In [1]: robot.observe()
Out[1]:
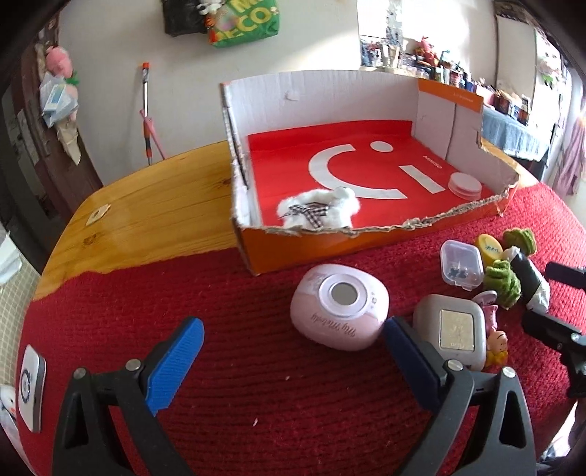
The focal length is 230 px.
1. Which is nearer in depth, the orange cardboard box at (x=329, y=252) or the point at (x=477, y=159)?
orange cardboard box at (x=329, y=252)
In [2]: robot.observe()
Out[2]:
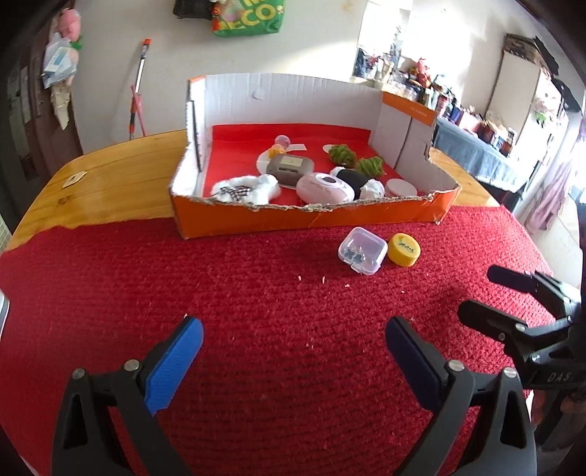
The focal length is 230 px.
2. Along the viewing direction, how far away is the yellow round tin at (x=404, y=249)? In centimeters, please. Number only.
17.6
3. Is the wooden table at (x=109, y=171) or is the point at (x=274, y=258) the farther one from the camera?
wooden table at (x=109, y=171)
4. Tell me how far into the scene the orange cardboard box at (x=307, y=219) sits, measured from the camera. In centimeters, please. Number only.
17.5
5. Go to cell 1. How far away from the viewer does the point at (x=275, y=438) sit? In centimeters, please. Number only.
8.5
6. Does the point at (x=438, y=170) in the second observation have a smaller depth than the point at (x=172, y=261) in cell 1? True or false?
false
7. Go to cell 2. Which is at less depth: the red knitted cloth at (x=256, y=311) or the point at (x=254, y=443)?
point at (x=254, y=443)
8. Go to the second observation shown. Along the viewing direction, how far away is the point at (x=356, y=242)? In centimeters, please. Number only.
17.4
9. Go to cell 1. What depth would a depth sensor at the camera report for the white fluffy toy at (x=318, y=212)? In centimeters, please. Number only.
15.2
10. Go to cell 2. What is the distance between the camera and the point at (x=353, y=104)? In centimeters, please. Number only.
29.3
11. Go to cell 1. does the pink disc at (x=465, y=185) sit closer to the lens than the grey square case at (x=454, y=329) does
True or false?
false
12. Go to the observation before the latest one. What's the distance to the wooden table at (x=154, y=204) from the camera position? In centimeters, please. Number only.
24.0
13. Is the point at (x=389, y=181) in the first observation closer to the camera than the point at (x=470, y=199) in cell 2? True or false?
true
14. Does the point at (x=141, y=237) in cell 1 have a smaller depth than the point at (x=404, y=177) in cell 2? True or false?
true
